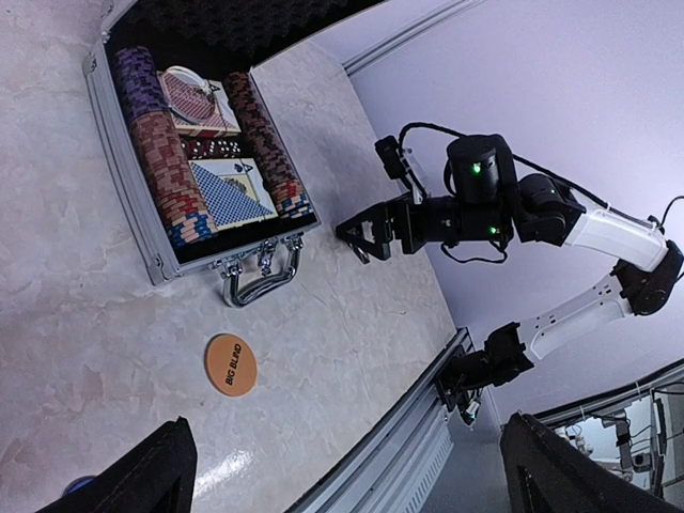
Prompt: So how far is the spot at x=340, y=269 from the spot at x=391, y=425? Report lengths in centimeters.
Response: 20.4 centimeters

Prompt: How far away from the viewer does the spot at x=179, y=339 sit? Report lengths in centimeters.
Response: 24.4 centimeters

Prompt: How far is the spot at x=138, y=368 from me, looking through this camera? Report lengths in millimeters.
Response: 208 millimeters

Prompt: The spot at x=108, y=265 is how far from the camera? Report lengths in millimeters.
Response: 217 millimeters

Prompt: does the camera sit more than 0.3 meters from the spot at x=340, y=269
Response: yes

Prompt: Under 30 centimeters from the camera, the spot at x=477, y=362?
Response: no

